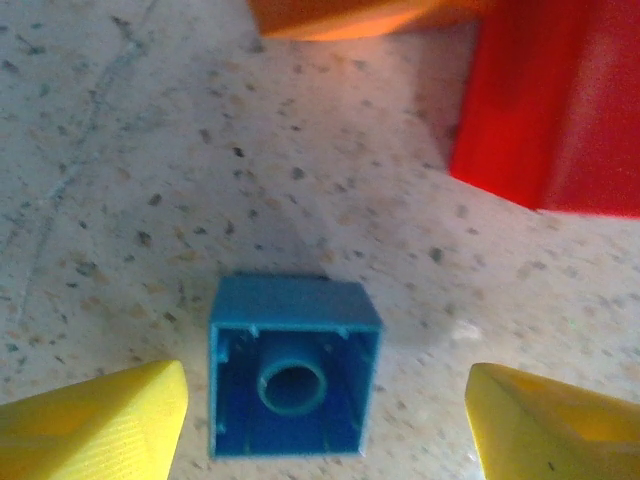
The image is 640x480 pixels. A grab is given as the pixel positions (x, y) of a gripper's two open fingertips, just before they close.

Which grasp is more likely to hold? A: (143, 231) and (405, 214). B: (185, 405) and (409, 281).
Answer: B

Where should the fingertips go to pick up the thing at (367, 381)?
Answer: [[165, 342], [402, 341]]

